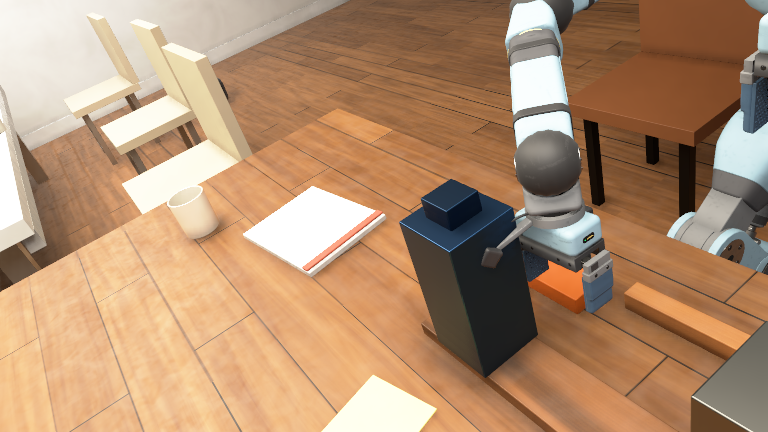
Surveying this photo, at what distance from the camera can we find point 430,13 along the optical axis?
4.920 metres

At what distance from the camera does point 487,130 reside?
2.969 meters

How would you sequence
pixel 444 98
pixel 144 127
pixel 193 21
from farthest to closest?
1. pixel 193 21
2. pixel 444 98
3. pixel 144 127

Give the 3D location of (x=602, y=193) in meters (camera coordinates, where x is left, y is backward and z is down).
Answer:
(-0.827, -2.208, -0.085)

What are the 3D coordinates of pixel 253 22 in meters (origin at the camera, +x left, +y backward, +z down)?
(1.270, -5.674, -1.883)

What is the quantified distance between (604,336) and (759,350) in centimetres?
35.4

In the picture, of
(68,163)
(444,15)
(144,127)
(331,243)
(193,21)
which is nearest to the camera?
(331,243)

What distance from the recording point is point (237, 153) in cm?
233.2

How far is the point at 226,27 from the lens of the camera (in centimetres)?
554.9

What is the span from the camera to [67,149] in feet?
15.464

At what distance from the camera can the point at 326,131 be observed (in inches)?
63.57

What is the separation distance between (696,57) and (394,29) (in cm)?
316.6

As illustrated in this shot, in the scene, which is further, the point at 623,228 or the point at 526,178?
the point at 623,228

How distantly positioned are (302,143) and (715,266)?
41.99 inches

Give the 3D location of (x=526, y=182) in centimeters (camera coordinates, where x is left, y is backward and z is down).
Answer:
(-16.2, -66.3, -3.8)

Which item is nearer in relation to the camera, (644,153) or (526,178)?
(526,178)

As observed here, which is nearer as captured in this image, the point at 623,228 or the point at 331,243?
the point at 623,228

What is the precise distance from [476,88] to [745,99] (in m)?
2.967

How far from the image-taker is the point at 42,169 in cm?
421.8

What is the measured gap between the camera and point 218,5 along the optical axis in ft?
17.858

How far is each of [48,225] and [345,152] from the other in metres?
2.880

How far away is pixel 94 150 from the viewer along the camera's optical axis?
177.07 inches

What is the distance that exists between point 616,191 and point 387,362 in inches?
66.94
